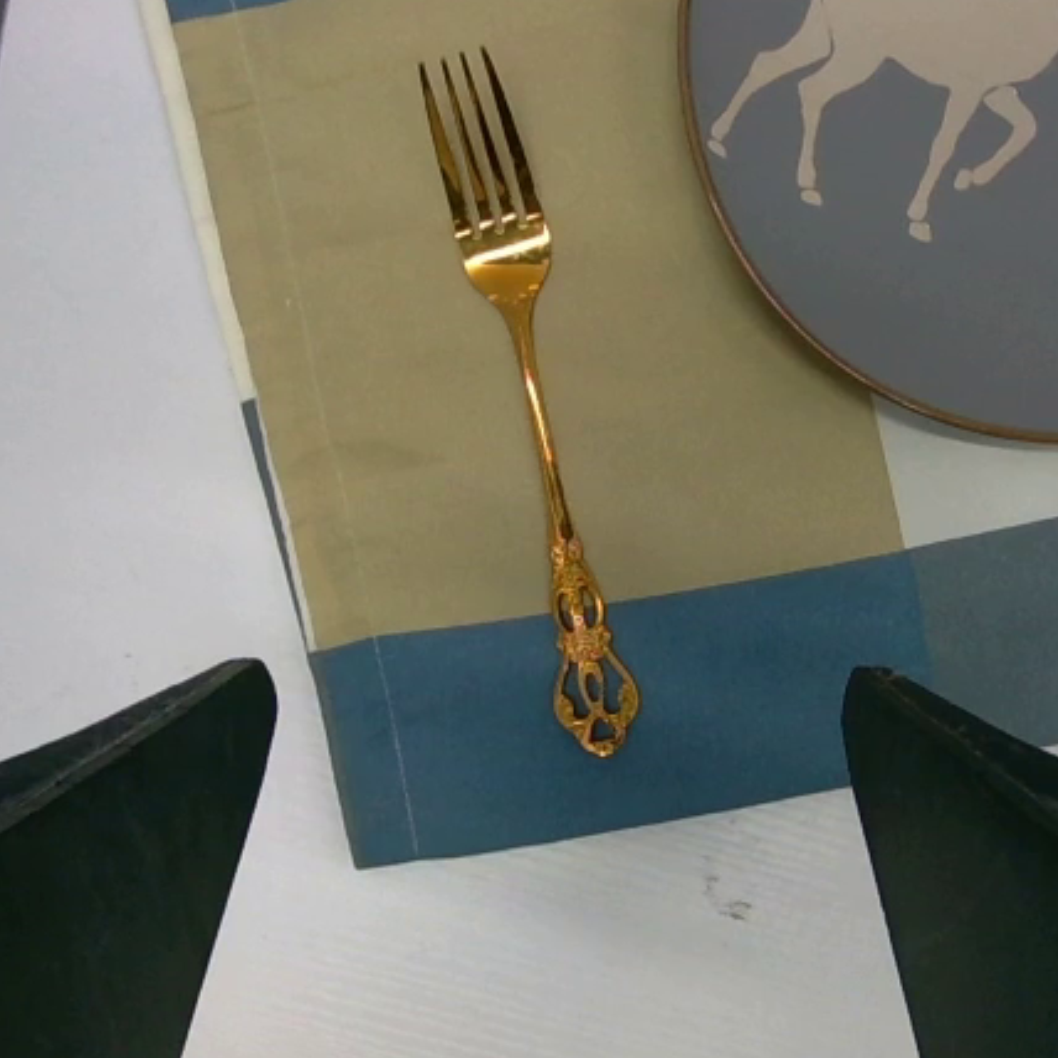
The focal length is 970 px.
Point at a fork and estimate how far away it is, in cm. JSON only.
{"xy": [507, 245], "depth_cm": 28.3}
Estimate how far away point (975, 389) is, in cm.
26.4
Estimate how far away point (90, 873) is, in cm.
9.6
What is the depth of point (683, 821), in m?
0.29
